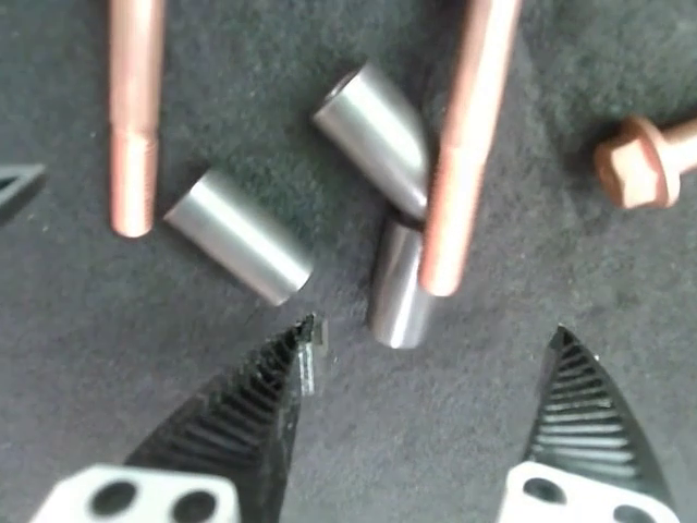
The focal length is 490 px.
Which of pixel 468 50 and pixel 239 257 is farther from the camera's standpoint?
pixel 239 257

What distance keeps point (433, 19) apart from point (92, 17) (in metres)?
0.08

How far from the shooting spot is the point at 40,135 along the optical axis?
13.2 centimetres

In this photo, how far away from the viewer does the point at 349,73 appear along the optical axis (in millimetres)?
121

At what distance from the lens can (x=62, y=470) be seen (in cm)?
19.7

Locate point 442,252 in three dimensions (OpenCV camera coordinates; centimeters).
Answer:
(2.3, 0.0, 11.3)

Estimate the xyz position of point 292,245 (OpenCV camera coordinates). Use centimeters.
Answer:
(-1.4, -0.2, 13.3)

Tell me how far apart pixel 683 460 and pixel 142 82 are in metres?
0.22

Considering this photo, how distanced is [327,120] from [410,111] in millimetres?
19

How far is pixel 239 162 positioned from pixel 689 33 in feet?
0.37

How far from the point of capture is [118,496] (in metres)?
0.07

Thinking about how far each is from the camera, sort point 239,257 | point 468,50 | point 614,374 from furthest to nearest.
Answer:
1. point 614,374
2. point 239,257
3. point 468,50

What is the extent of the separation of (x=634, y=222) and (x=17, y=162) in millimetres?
170

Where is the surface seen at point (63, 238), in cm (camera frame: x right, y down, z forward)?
(-8.2, -0.5, 14.6)

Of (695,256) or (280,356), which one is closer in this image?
(280,356)

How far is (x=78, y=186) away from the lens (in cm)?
13.8

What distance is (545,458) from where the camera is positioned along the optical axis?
8.0 centimetres

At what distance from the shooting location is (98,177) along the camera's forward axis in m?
0.14

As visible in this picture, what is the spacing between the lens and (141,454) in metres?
0.08

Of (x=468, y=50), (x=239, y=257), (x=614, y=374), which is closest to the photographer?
(x=468, y=50)

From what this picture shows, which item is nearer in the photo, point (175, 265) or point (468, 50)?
point (468, 50)

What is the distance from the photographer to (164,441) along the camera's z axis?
8.6cm

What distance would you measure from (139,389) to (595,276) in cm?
15.4
